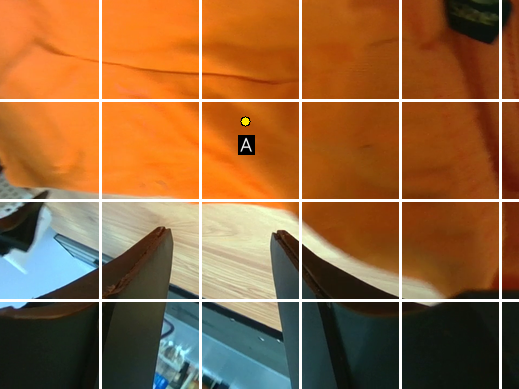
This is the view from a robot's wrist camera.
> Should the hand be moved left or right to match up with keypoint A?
right
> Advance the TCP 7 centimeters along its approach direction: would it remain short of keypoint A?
no
